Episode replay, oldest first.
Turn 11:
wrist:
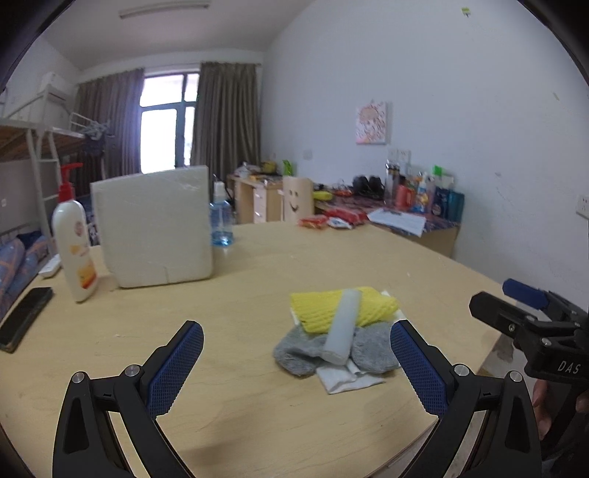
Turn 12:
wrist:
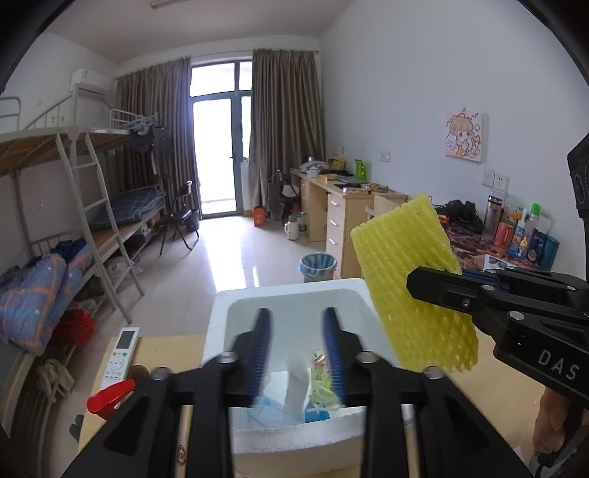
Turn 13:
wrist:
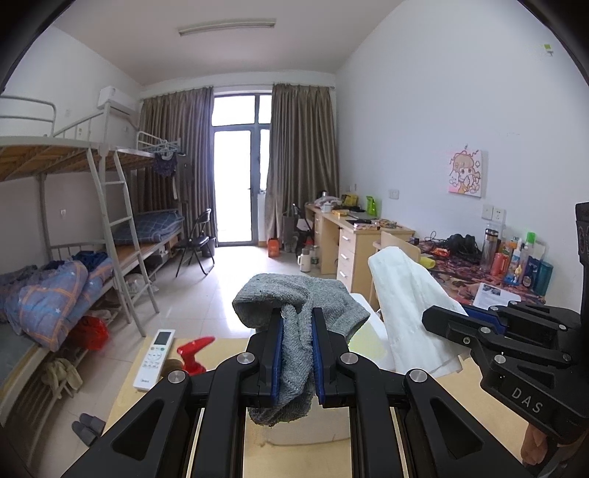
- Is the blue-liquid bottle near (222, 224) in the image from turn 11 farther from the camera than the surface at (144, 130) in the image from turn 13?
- No.
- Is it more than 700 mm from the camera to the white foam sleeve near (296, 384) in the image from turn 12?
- No.
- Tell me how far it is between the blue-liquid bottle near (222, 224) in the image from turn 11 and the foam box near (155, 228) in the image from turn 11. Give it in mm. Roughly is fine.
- 185 mm.
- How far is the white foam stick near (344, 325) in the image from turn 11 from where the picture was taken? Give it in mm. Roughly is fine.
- 192 mm.
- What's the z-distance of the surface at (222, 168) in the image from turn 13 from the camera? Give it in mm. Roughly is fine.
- 3330 mm.
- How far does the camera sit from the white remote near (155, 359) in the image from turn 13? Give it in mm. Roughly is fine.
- 359 mm.
